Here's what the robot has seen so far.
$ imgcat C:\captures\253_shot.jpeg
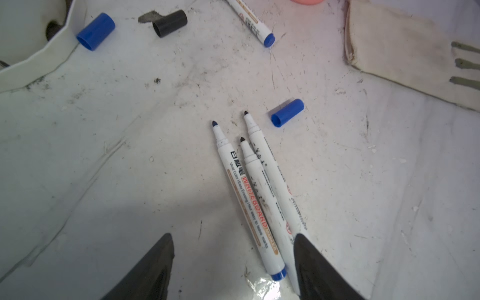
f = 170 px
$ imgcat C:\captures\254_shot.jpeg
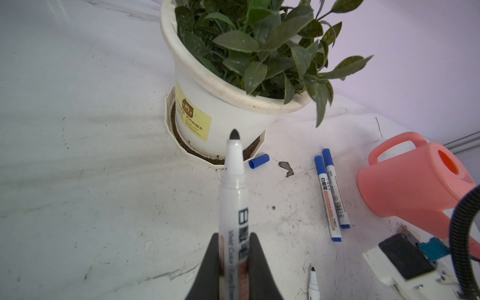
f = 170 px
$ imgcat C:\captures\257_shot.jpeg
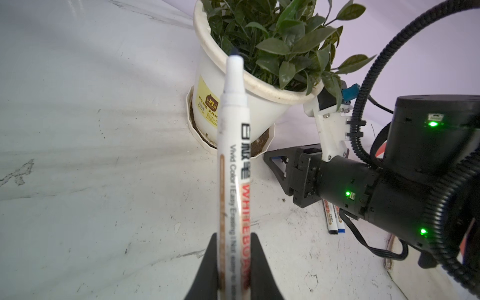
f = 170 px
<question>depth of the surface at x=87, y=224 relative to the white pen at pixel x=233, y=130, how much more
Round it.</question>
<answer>4 inches</answer>
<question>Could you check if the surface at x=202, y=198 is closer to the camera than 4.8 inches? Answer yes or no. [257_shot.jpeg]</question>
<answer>no</answer>
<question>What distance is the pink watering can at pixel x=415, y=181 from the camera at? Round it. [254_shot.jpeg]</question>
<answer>10 inches</answer>
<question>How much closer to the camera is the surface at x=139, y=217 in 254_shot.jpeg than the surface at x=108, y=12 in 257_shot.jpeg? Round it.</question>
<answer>5 inches</answer>
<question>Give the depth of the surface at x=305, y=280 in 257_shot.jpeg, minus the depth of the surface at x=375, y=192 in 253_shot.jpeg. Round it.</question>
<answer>3 inches</answer>
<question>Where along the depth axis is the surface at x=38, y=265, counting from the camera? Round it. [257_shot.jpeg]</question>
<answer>6 inches</answer>
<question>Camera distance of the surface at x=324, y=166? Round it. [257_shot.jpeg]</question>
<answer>8 inches</answer>
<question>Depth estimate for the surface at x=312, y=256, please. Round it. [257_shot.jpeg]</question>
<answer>10 inches</answer>
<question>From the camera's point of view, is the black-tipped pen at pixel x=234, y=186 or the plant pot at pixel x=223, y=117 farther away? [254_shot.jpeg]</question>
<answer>the plant pot</answer>
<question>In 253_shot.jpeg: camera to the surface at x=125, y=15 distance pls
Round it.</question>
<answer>7 inches</answer>
